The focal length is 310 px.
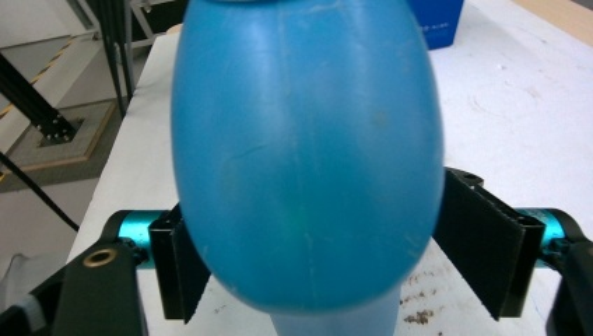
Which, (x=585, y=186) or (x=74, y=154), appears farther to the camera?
(x=74, y=154)

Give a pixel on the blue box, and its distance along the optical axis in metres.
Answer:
(438, 21), 0.320 metres

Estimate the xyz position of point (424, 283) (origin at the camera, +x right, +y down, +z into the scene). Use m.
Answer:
(0.076, 0.069, 0.180)

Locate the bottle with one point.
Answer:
(308,153)

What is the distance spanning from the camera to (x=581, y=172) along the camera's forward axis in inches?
8.35

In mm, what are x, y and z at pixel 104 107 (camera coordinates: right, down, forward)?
(-1015, -319, 1598)

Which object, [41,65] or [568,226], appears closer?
[568,226]

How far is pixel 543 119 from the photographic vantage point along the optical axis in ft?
0.82

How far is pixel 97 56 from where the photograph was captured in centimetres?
205.3

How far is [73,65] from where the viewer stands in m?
2.02

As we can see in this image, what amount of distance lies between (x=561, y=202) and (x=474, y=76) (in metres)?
0.15

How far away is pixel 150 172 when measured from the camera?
281 millimetres

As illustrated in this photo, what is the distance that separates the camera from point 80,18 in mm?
2263

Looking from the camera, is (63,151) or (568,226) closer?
(568,226)

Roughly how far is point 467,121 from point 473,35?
0.16 m

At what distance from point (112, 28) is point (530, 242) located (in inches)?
14.58

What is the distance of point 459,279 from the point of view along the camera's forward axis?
17.8 centimetres

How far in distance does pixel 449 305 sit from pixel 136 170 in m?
0.28

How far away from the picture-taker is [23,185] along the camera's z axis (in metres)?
1.37
